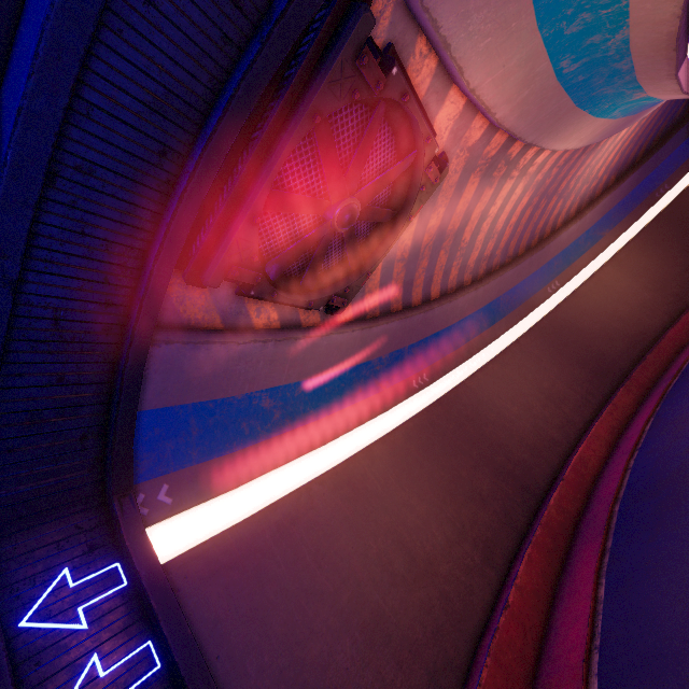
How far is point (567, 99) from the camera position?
10578 millimetres

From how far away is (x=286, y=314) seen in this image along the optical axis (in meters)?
11.0

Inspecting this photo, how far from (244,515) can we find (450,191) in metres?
12.9

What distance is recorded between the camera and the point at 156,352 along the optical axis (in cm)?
743

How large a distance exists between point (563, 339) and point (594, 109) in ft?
52.3

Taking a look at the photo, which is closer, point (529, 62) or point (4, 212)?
point (4, 212)

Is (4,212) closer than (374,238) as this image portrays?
Yes

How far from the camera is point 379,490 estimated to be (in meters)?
12.2

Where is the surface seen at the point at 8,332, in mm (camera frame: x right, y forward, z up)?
(-5085, 5207, 187)

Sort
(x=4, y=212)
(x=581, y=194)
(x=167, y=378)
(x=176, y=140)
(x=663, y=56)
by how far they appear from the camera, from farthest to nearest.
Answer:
(x=581, y=194)
(x=663, y=56)
(x=167, y=378)
(x=176, y=140)
(x=4, y=212)

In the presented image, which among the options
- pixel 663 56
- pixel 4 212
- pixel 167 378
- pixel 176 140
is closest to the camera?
pixel 4 212

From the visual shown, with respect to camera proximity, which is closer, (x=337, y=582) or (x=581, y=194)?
(x=337, y=582)

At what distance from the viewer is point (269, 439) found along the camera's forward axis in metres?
10.6

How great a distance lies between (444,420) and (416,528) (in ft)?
20.5

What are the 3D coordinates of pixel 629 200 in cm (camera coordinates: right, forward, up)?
(2406, 2911, 1214)

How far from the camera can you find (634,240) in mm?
28828

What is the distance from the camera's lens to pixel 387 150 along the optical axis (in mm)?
8664

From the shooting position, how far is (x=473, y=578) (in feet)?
36.9

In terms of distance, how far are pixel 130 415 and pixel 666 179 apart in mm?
42115

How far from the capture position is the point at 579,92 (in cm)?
1037

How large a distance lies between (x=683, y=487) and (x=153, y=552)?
1531 centimetres

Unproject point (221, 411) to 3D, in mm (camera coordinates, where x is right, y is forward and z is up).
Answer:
(-3360, 9391, -1834)

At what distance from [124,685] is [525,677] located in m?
9.67
